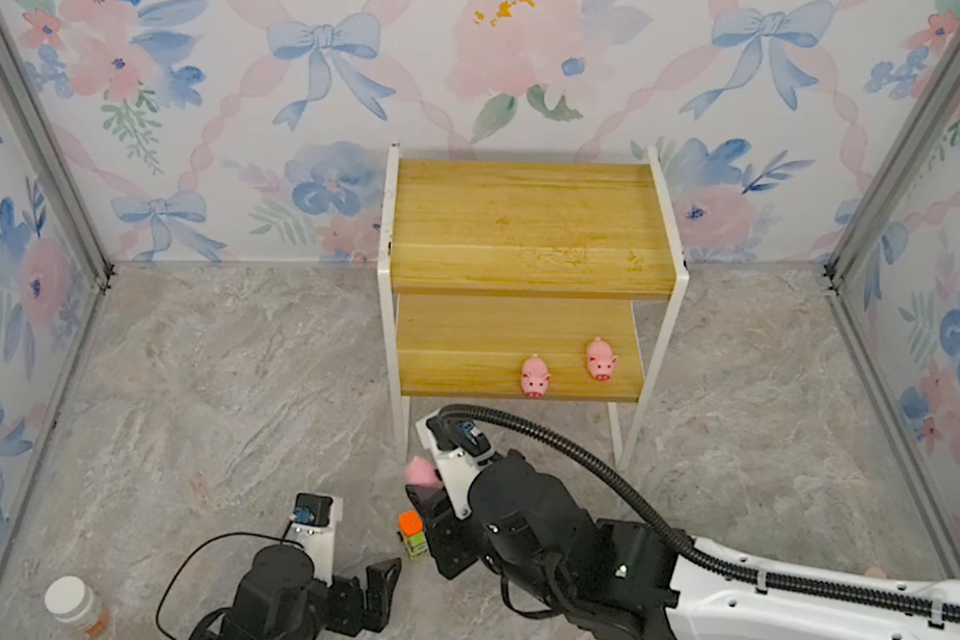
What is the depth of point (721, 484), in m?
0.989
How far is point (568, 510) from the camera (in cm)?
57.0
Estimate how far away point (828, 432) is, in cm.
103.7
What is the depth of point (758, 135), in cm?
107.4
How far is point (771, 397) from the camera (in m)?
1.077
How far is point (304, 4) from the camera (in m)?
0.938
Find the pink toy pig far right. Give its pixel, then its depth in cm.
(602, 356), 88.3 cm
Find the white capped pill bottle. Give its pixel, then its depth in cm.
(71, 598), 81.9 cm
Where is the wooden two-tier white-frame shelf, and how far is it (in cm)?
(508, 280), 75.9 cm
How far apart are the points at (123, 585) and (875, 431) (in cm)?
98.4
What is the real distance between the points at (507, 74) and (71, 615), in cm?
82.2
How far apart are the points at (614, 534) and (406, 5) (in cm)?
68.2
